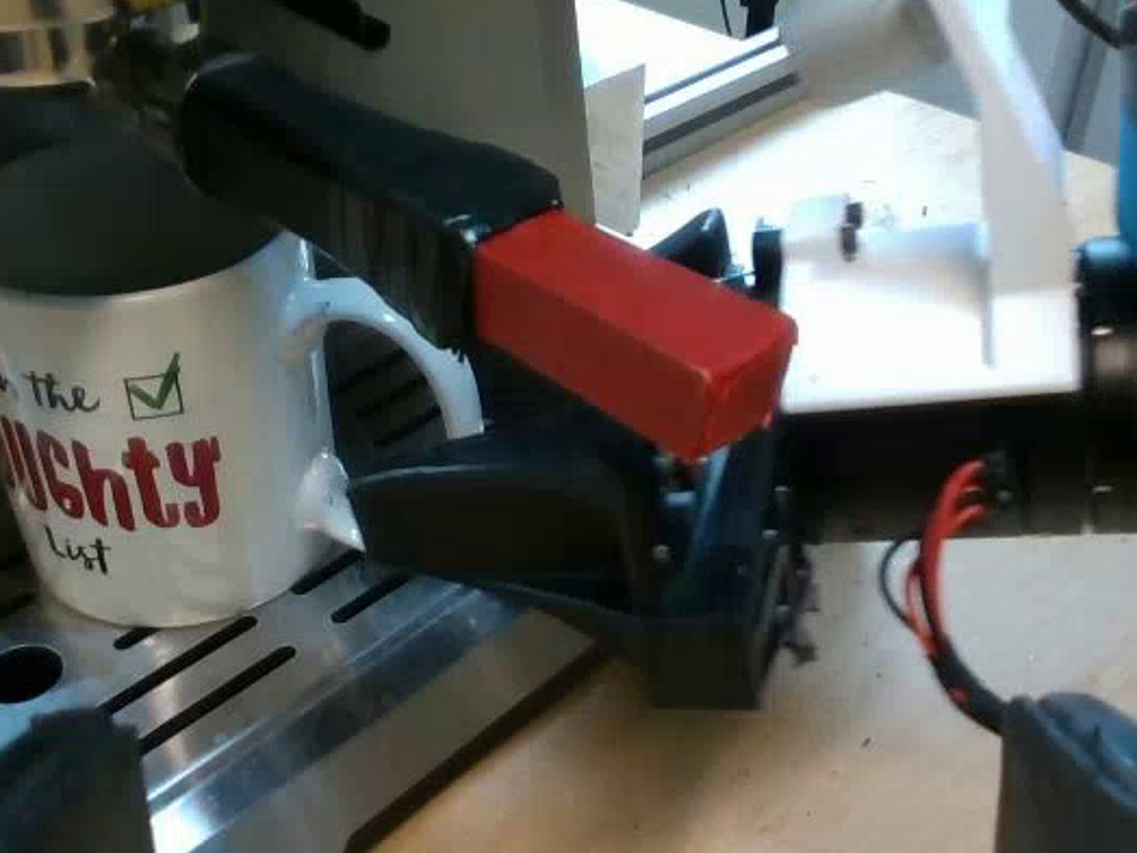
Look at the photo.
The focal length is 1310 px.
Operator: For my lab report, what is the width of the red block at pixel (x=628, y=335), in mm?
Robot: 24 mm
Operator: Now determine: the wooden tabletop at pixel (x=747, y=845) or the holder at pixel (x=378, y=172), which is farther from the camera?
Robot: the wooden tabletop
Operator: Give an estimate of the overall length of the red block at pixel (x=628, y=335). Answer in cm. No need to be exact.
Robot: 5 cm
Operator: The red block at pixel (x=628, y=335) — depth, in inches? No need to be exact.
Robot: 7 in
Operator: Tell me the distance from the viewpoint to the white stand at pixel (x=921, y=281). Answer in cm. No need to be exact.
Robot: 23 cm
